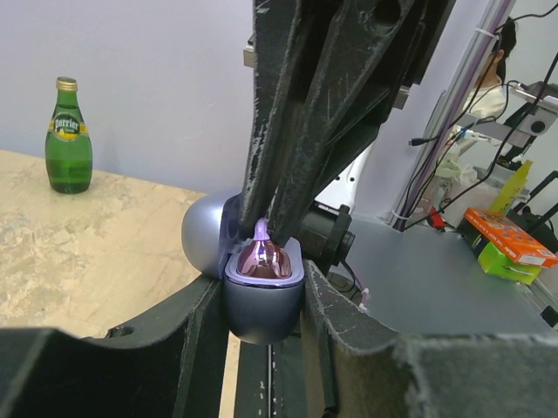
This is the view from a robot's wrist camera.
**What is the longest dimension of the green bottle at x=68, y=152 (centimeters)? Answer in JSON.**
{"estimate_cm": 19.0}

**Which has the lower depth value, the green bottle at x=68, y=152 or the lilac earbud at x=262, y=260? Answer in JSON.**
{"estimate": "lilac earbud"}

